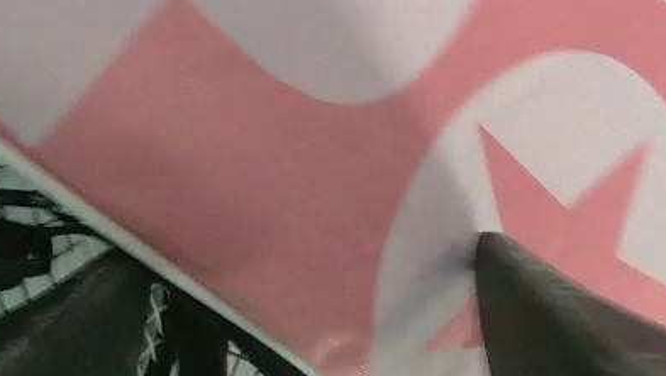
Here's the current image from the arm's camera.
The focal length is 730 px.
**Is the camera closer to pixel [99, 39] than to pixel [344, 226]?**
Yes.

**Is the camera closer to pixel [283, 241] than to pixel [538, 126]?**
Yes.

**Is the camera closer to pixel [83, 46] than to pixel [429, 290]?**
Yes.

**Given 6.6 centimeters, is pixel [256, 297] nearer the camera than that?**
No.

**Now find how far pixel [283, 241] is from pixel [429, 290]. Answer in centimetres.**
~3.3 centimeters

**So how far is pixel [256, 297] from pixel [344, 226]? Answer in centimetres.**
Just about 2.0 centimeters.

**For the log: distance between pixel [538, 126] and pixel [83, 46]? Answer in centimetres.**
It's about 9.3 centimeters.

